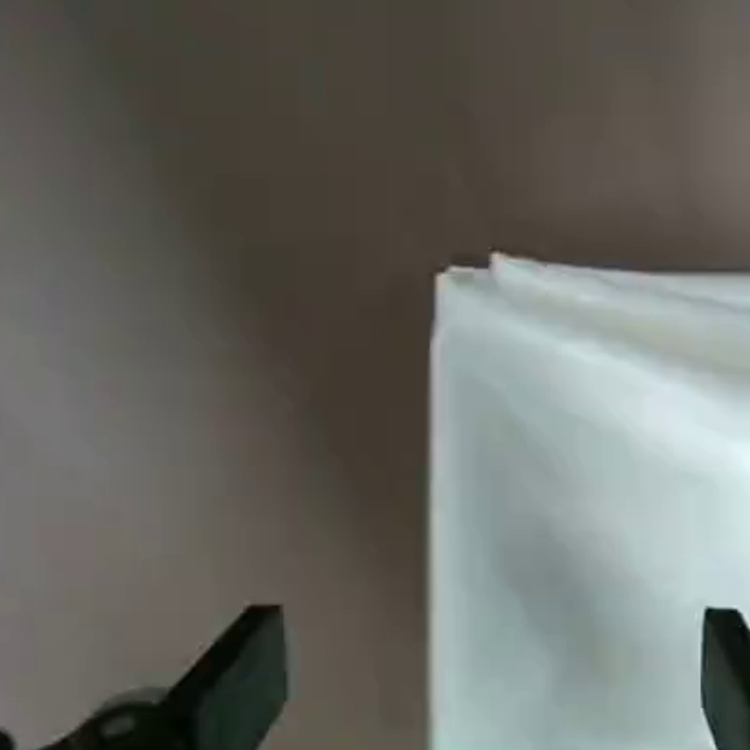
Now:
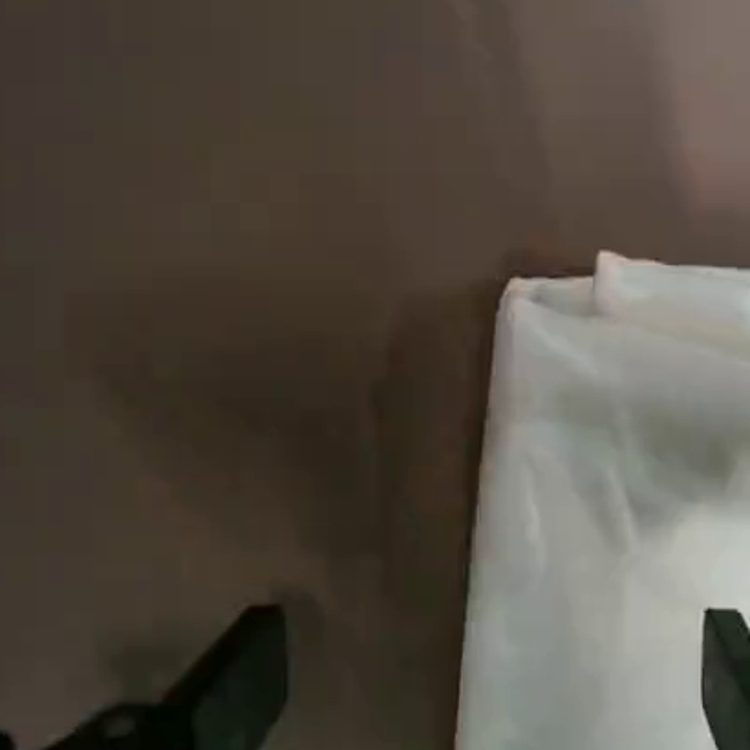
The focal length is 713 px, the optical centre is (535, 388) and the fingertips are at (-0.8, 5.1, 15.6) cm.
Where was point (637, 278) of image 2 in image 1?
[516, 272]
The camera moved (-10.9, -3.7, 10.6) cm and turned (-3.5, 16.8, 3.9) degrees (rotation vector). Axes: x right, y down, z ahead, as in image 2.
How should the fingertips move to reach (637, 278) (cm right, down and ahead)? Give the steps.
In image 1: (516, 272)
Lens distortion: small
With the camera's turn undone = (516, 272) rotated by (3.5, -16.8, -3.9) degrees = (287, 228)
Parallax in x = 287 - 637 = -350 px
Pixels from centre = 287 - 535 = -248 px
Depth = (focal length * move right - pixels from centre * move ahead) / parallax = (713 * (-10.9) - (-248) * 10.6) / (-350) = (-7771.7 - (-2628.8)) / (-350) = -5142.9 / (-350) = 14.7 cm
Right of the camera = (x - centre x) * depth / focal length = (637 - 535) * 14.7 / 713 = 2.1 cm
Down from the camera = (y - centre y) * depth / focal length = (278 - 388) * 14.7 / 713 = -2.3 cm
From the fingertips = (right, down, depth) - fingertips = (2.1, -2.3, 14.7) - (-0.8, 5.1, 15.6) = (2.9, -7.4, -0.9) cm
Between the fingers? no
